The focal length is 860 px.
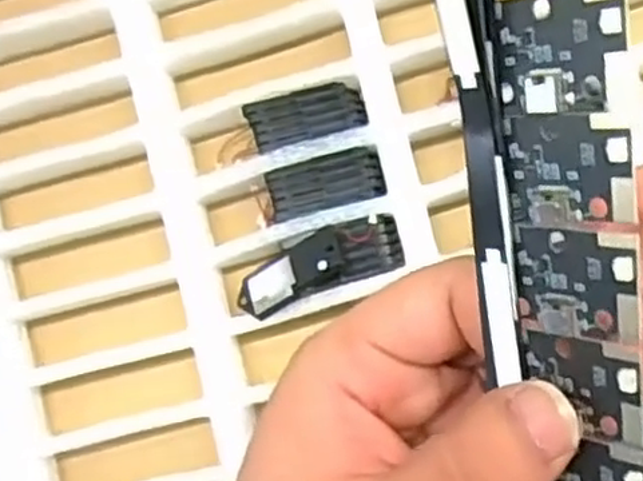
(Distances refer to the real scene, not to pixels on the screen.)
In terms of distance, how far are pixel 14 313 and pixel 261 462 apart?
0.156 meters

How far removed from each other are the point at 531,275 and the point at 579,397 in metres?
0.027

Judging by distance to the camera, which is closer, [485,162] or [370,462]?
[485,162]

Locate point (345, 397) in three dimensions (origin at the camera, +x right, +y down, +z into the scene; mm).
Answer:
(6, 37, 202)

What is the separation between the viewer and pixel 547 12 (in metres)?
0.159

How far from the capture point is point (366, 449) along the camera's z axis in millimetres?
199

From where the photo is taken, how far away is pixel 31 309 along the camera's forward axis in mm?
332

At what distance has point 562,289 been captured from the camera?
6.68 inches

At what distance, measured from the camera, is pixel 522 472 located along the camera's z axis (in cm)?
16.8

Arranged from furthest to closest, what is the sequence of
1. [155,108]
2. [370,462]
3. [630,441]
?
[155,108], [370,462], [630,441]

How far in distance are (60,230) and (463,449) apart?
23.2 centimetres

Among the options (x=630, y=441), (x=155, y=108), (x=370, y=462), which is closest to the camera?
(x=630, y=441)

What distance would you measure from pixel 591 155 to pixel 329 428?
0.088 metres

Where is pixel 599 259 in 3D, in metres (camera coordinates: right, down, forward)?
(0.053, 0.004, 0.162)

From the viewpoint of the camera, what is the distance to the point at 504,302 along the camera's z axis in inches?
7.06

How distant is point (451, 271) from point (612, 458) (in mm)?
54

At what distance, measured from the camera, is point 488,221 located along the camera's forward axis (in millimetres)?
175

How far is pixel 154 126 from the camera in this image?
313mm

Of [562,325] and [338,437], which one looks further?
[338,437]

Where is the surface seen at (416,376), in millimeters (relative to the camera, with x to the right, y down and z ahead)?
(23, 33, 206)

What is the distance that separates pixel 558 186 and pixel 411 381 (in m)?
0.065

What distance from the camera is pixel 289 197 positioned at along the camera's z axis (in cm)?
30.4

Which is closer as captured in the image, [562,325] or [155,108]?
[562,325]
